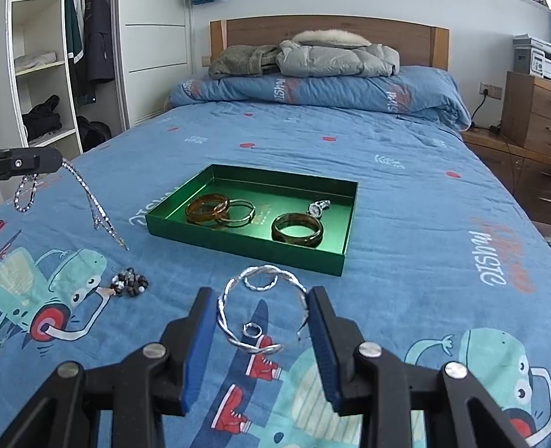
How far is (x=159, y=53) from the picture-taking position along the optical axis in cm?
158.1

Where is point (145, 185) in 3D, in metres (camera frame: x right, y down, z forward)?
(-0.281, -0.081, 0.592)

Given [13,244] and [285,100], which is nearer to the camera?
[13,244]

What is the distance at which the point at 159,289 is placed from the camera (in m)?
0.343

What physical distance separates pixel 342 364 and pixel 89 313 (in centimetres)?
35.4

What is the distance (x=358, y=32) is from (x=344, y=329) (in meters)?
1.874

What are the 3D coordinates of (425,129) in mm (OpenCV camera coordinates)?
(629, -386, 1071)

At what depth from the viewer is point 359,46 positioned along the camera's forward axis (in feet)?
4.289

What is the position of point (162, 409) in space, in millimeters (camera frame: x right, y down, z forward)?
(-29, 48, 61)

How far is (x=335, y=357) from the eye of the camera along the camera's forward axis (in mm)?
74

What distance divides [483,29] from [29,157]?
2.150 metres

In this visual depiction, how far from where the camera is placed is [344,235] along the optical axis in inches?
17.22

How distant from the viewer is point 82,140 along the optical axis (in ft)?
4.506

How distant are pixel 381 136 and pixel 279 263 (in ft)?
2.363

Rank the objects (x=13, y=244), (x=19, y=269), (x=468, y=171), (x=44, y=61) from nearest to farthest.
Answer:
(x=19, y=269)
(x=13, y=244)
(x=468, y=171)
(x=44, y=61)

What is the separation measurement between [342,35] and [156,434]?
1659mm

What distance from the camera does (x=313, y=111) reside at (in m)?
1.224

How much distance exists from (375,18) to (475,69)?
0.715 m

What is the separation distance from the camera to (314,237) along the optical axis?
1.355 ft

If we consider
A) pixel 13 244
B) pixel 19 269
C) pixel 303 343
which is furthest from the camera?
pixel 13 244

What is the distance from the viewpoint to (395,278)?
0.354 metres

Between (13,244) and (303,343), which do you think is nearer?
(303,343)

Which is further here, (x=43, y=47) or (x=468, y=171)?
(x=43, y=47)
